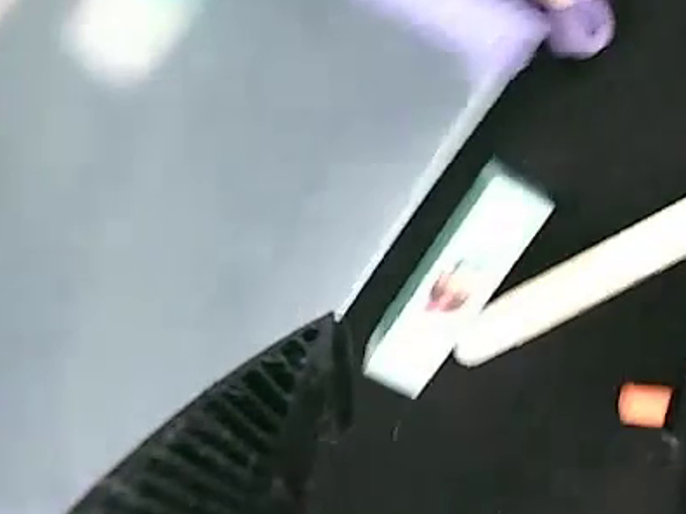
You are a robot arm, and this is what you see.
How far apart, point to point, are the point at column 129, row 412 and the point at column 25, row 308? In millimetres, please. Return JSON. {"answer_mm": 38}
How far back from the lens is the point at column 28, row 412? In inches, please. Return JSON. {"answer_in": 8.7}
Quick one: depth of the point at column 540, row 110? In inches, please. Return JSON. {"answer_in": 7.1}
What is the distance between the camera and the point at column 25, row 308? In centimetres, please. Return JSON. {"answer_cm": 21.0}
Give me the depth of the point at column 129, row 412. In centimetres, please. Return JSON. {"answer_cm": 21.8}
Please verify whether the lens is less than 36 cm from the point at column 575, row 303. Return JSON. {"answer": true}
